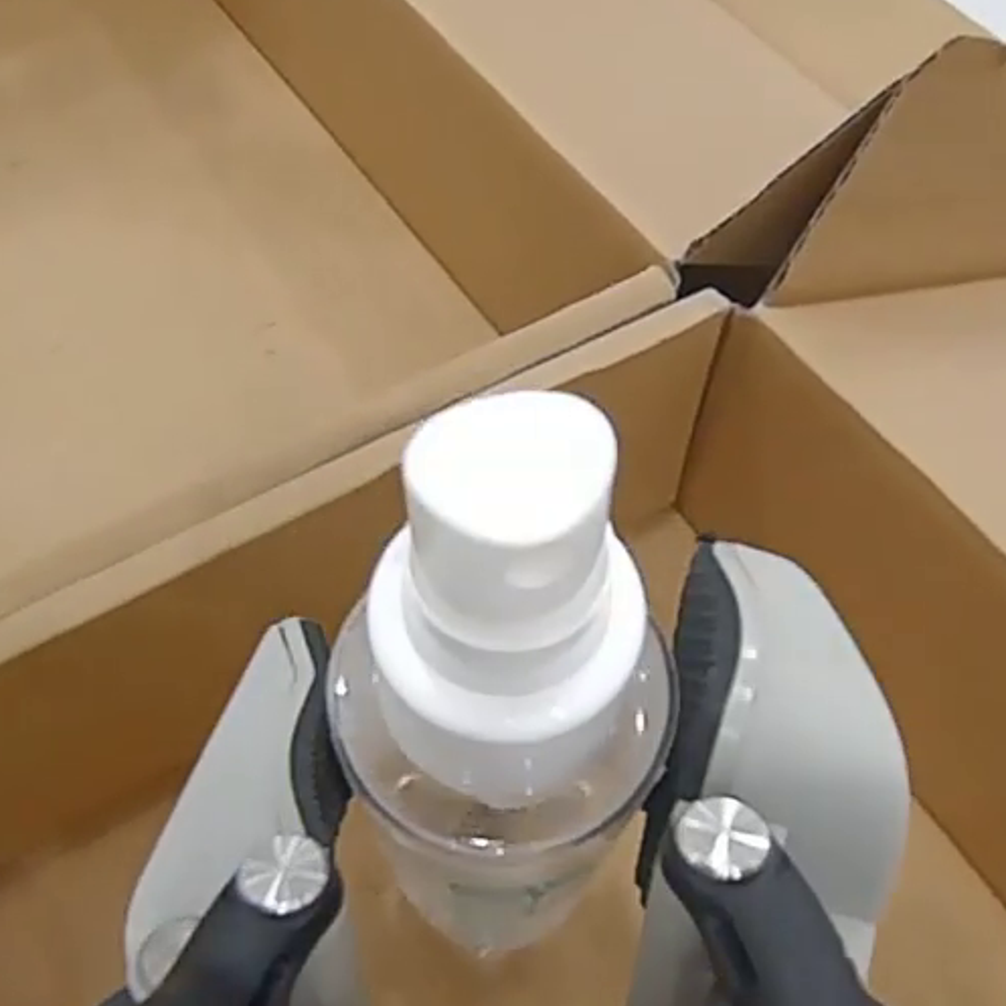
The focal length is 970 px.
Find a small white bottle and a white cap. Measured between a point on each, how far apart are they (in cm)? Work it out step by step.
Small white bottle: pixel (500, 713), depth ≈ 9.0 cm
White cap: pixel (511, 618), depth ≈ 8.4 cm
Offset in the image plane ≈ 0.9 cm
Depth offset = 9.0 - 8.4 = 0.6 cm
Straight-line distance = √(offset in the image plane² + depth offset²) = √(0.9² + 0.6²) = 1.1 cm
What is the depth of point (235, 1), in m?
0.33
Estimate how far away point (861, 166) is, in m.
0.18
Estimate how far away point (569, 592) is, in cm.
8.4
